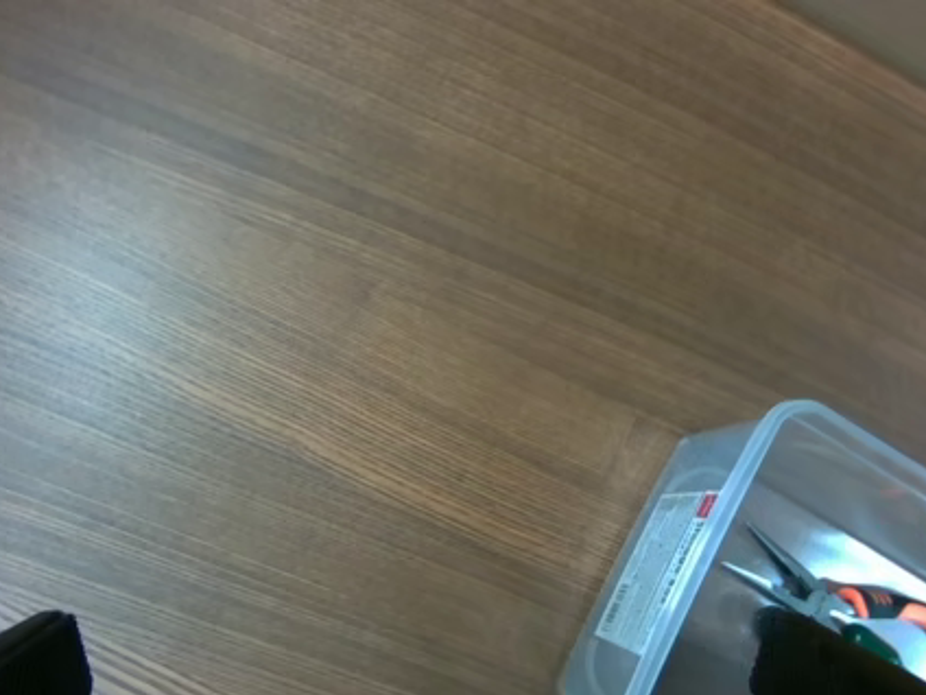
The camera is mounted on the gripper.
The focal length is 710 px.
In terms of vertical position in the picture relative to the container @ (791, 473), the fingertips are further down.
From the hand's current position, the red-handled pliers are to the right.
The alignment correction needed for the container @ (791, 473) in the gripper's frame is 21 cm right and 15 cm down.
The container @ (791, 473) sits 41 cm from the camera.
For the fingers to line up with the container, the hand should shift 21 cm right.
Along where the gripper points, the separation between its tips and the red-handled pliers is 24 cm.
